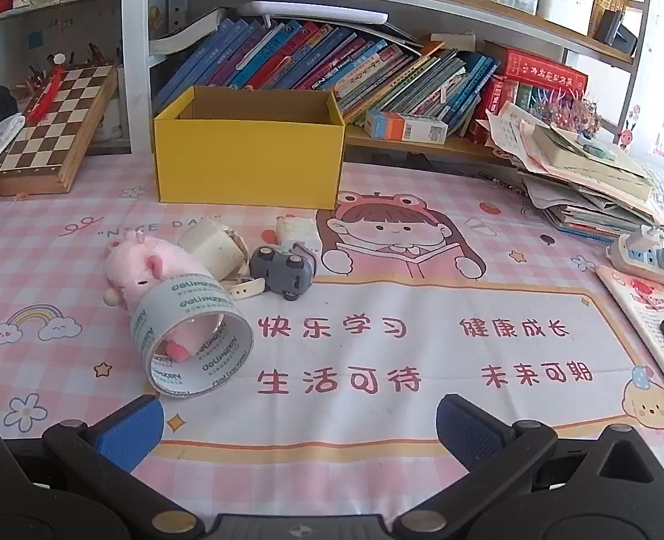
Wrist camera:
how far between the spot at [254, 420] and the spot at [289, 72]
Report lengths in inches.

My estimate is 24.7 inches.

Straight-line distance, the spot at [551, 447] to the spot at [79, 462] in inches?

The distance is about 3.8 inches.

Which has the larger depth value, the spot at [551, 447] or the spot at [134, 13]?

The spot at [134, 13], by depth.

